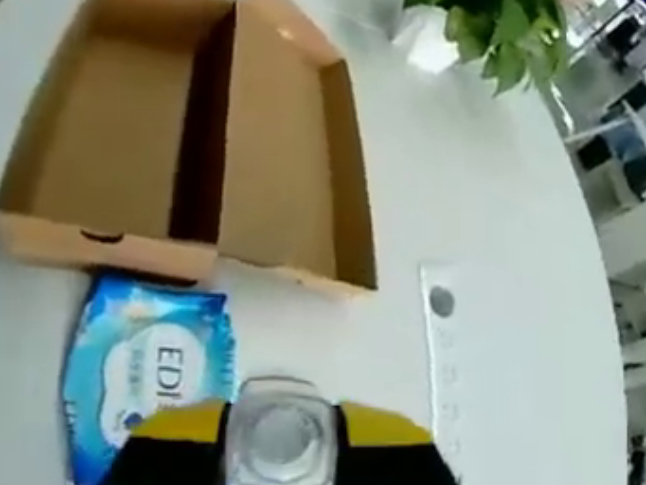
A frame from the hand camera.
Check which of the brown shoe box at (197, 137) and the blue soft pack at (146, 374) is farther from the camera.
The brown shoe box.
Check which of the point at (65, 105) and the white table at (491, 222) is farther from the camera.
The white table at (491, 222).
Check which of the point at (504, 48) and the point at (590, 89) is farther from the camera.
The point at (590, 89).
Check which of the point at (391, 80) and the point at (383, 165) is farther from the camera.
The point at (391, 80).
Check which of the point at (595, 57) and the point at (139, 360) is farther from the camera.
The point at (595, 57).
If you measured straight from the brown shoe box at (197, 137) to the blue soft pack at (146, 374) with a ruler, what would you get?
22.2 centimeters.
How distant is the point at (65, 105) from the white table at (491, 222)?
57.6 centimeters.
